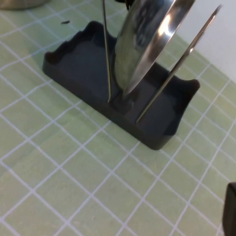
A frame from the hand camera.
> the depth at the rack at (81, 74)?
43.8 centimeters.
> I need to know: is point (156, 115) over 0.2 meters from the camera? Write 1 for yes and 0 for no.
1
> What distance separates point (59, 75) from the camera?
40.3 centimeters.
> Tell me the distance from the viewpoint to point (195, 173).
40.4 centimeters.
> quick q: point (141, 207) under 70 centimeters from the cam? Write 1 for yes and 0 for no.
1
